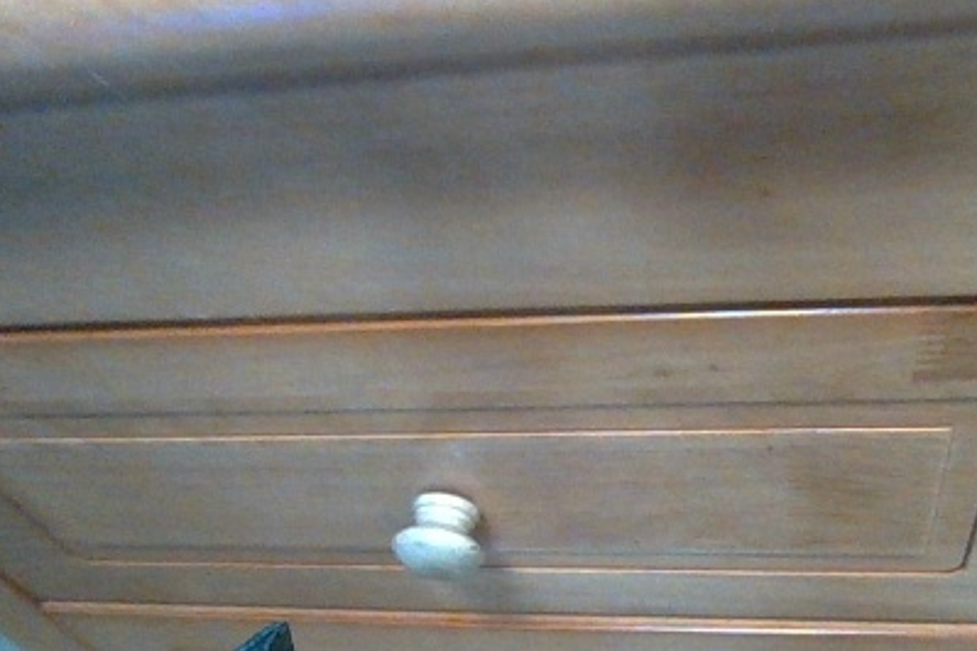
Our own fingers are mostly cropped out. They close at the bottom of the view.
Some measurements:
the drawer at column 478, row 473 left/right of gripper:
left
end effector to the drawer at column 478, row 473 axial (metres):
0.143
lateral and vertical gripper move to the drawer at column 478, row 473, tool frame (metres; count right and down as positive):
-0.041, 0.070
